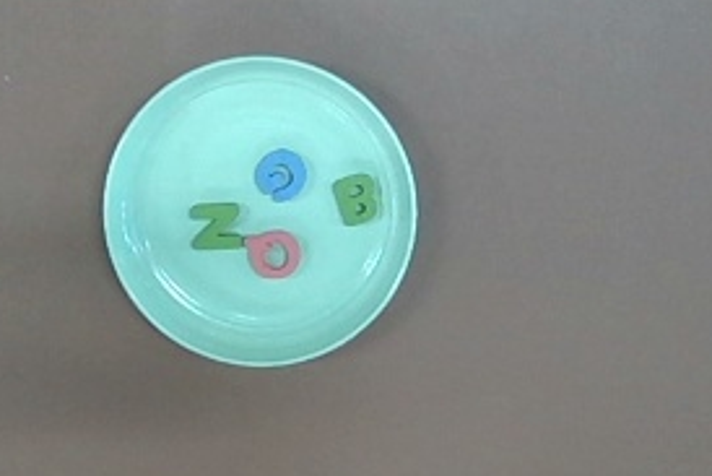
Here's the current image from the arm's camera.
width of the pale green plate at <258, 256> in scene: 0.197 m.
